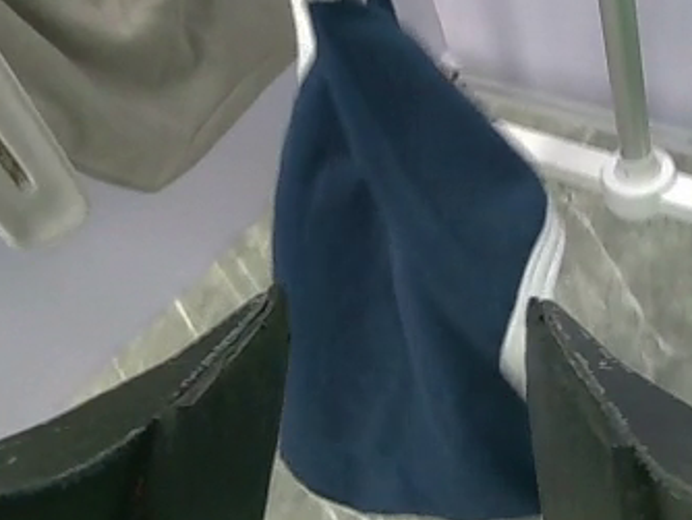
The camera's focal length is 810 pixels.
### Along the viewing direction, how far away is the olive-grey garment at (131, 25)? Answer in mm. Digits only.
450

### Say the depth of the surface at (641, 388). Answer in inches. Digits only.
3.8

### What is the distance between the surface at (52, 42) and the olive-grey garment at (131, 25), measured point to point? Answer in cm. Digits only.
4.3

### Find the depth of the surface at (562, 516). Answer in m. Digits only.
0.108

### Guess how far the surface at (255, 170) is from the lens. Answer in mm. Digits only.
737

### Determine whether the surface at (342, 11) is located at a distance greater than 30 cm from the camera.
no

